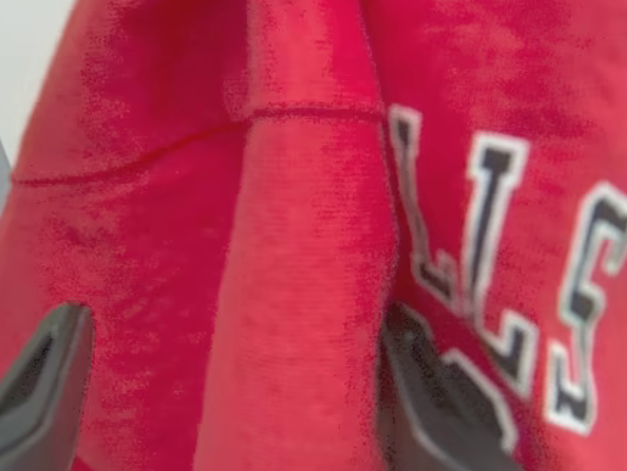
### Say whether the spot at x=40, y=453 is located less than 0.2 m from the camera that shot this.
Yep

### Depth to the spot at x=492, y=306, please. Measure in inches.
Approx. 3.7 in

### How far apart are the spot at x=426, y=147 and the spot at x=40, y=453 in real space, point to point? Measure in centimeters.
Approx. 6.3 cm

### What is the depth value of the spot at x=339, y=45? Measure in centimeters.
Approx. 9.7 cm

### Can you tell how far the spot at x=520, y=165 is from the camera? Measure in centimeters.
Approx. 9.4 cm

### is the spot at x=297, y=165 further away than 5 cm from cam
Yep

